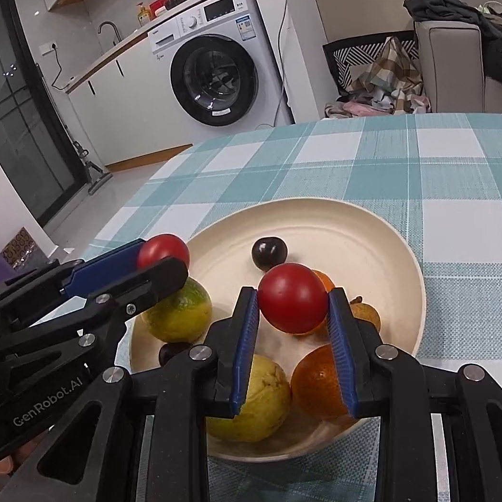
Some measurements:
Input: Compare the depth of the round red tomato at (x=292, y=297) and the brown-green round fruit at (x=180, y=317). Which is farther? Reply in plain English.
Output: Looking at the round red tomato at (x=292, y=297) and the brown-green round fruit at (x=180, y=317), the one further back is the brown-green round fruit.
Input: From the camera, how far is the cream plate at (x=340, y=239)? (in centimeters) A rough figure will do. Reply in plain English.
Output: Looking through the camera, the cream plate at (x=340, y=239) is about 22 cm away.
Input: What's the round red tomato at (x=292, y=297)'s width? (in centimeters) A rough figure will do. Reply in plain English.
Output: To grasp the round red tomato at (x=292, y=297), the gripper must open about 3 cm.
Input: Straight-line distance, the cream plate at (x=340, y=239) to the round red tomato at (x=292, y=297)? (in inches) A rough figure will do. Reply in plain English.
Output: The vector from the cream plate at (x=340, y=239) to the round red tomato at (x=292, y=297) has a length of 5 in.
